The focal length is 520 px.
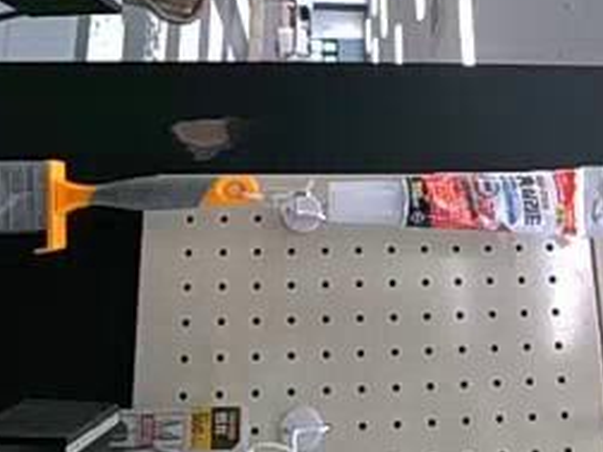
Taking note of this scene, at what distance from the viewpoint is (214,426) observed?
37.0cm

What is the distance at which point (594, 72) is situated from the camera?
508 mm

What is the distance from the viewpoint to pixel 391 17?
108.77 inches

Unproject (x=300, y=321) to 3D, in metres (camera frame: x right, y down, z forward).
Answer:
(0.000, 0.081, 0.445)

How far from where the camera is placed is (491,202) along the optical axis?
0.358 metres

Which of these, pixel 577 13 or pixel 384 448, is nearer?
pixel 384 448

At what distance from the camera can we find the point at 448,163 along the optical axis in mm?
495

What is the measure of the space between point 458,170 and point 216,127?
9.39 inches

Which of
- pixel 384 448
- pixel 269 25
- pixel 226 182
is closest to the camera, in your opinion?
pixel 226 182

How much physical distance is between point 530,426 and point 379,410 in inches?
5.09

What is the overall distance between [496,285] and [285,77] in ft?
0.939

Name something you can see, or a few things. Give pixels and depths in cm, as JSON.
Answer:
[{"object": "pegboard", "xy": [441, 367], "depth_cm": 43.2}]

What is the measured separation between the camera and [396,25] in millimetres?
2749

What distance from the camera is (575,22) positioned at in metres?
2.133

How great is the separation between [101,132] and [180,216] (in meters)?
0.125

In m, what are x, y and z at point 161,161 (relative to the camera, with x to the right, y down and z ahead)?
(-0.129, -0.061, 0.507)

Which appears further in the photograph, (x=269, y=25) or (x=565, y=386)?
(x=269, y=25)

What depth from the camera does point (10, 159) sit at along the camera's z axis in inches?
20.10
